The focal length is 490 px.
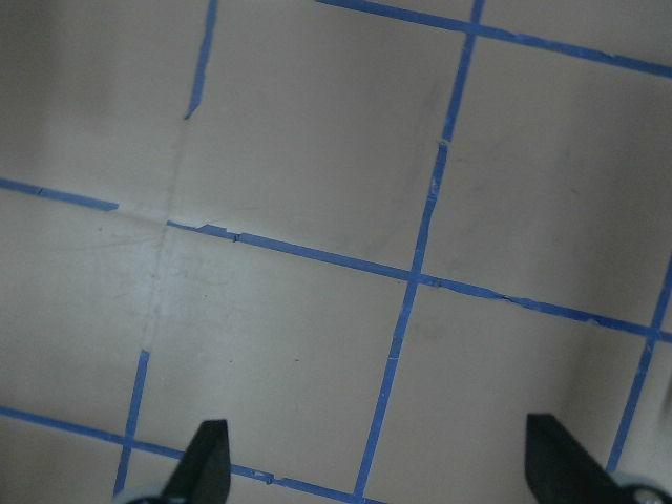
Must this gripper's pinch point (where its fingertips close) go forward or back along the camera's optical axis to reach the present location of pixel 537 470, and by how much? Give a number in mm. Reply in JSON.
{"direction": "back", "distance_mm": 23}

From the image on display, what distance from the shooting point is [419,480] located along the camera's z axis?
1.610ft

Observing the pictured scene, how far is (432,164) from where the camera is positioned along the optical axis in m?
0.465

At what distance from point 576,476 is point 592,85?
1.416 feet

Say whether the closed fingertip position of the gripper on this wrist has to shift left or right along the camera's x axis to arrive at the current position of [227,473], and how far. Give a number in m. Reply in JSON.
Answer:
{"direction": "left", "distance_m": 0.045}

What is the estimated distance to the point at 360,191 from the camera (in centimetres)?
47.1

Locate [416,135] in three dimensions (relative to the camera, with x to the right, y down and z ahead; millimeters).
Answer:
(71, -108, 464)

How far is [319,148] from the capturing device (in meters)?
0.470

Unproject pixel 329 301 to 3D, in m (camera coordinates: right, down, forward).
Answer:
(-0.013, 0.053, 0.482)

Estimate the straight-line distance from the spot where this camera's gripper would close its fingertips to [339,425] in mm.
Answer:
353

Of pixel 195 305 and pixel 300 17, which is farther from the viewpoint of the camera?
pixel 195 305

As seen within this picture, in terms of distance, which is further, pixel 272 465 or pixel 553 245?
pixel 272 465

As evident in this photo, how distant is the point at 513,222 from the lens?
464 millimetres

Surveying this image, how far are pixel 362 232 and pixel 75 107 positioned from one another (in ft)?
1.027

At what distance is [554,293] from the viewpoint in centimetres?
46.7

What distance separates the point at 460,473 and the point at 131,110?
488 millimetres

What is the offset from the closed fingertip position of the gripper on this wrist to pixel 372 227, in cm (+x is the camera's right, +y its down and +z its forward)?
(1.9, -8.1, 31.4)

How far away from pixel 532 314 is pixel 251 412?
11.71 inches

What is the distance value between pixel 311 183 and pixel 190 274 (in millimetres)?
153

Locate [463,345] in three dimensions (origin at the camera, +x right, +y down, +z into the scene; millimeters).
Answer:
(119, 96, 477)

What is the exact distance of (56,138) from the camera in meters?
0.487

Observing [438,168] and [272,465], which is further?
[272,465]

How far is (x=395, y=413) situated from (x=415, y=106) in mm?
302

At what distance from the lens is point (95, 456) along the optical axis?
0.512 metres

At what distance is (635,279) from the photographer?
0.461 metres
